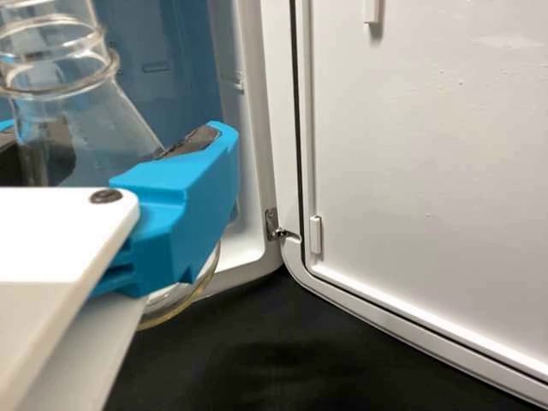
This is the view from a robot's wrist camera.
Q: Measure how much further back point (299, 300) is relative to point (373, 127). Measure in mm. Format: JSON
A: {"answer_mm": 101}
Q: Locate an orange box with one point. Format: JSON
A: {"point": null}
Q: Where in the image can you see a door hinge? Format: JSON
A: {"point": [278, 229]}
